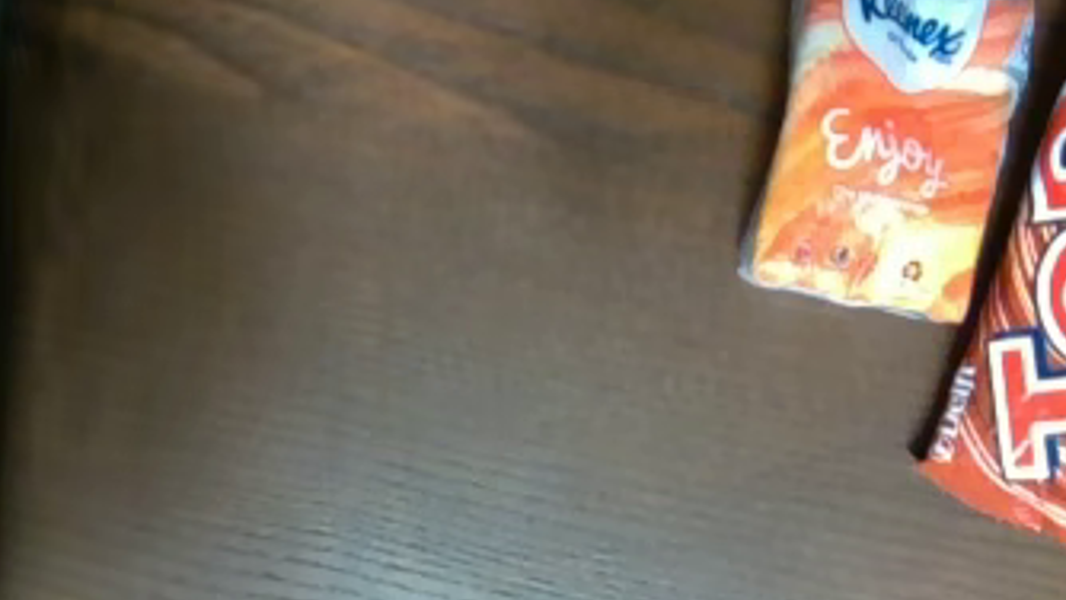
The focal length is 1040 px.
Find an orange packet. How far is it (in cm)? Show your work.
Location: (911, 33)
Opposite edges: (788, 112), (1000, 155)
Size in the image = sqrt((1000 - 788)**2 + (155 - 112)**2) = 216 px
Physical size ~ 5.0 cm
Depth = focal length * physical size / size in the image = 1040 * 5.0 / 216 = 24.1 cm
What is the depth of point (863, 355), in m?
0.27
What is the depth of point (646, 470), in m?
0.28
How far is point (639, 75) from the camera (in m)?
0.26
